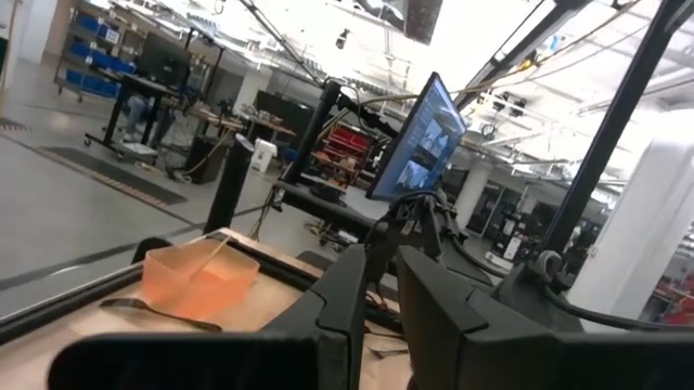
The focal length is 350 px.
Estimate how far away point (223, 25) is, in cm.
543.5
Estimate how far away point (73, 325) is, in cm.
45.0
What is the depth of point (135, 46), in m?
5.034
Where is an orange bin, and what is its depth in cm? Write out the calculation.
Position in the image: (193, 286)
Opposite edges: (142, 279), (253, 279)
Size in pixels = 253 - 142 = 111 px
Real size ~ 18.8 cm
Depth = focal length * real size / size in pixels = 350 * 18.8 / 111 = 59.3 cm
